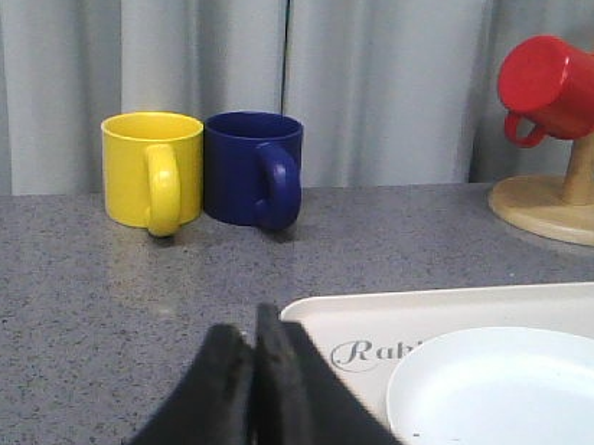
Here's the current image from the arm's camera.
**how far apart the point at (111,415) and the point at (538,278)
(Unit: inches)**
Just about 13.5 inches.

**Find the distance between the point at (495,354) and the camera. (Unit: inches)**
17.3 inches, roughly.

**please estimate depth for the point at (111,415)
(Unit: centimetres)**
I'd estimate 37.9 centimetres.

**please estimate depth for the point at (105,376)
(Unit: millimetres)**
Around 410 millimetres.

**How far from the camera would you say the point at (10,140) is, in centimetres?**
The depth is 64.1 centimetres.

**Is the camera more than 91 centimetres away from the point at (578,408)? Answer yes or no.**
No

